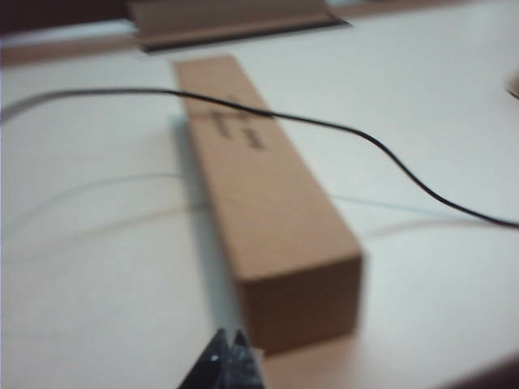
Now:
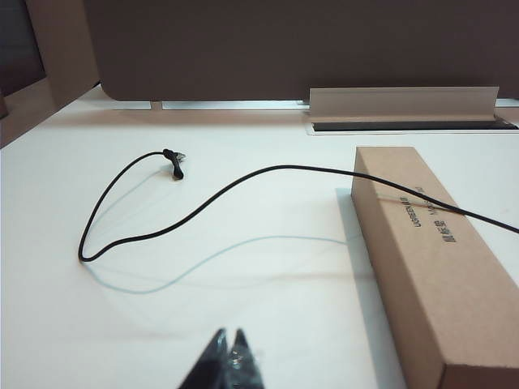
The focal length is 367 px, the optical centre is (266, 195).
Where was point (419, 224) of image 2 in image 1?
[228, 137]
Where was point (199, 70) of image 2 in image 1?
out of view
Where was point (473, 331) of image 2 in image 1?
[270, 239]
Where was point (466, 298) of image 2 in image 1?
[268, 206]
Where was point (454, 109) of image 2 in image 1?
[290, 12]
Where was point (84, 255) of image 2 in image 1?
out of view
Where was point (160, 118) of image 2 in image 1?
out of view
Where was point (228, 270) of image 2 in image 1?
[34, 238]
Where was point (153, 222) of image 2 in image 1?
out of view
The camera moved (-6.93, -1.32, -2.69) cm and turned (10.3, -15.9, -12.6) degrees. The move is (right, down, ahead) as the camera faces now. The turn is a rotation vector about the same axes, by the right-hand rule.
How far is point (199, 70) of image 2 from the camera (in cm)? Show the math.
Same point in image 1: out of view, so can't triangulate
Depth by eye ≈ 75.3 cm
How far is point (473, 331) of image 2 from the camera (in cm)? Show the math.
Same point in image 1: (270, 239)
Lens distortion: small
Without the rotation = (270, 239) rotated by (-10.3, 15.9, 12.6) degrees = (358, 323)
Shift in x = 358 - 473 = -115 px
Pixels from centre = 358 - 266 = 92 px
Depth = (focal length × move right - pixels from centre × move ahead) / shift = (367 × (-6.93) - 92 × (-2.69)) / (-115) = (-2543.31 - (-247.48)) / (-115) = -2295.83 / (-115) = 20.0 cm
